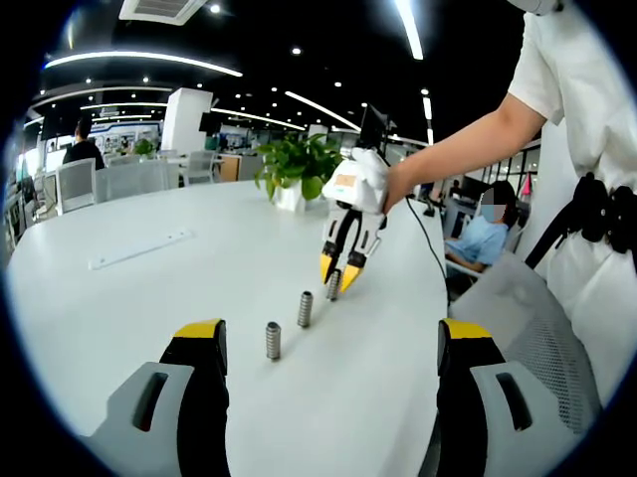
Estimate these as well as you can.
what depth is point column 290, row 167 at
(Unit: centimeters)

The depth is 67.3 cm.

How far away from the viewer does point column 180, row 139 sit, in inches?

About 159.7 in from the camera.

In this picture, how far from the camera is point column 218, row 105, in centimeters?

About 482.9 cm.

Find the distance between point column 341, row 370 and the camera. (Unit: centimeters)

The depth is 20.8 cm.

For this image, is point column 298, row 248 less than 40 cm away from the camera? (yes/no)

No

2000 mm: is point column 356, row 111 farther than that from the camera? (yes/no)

Yes

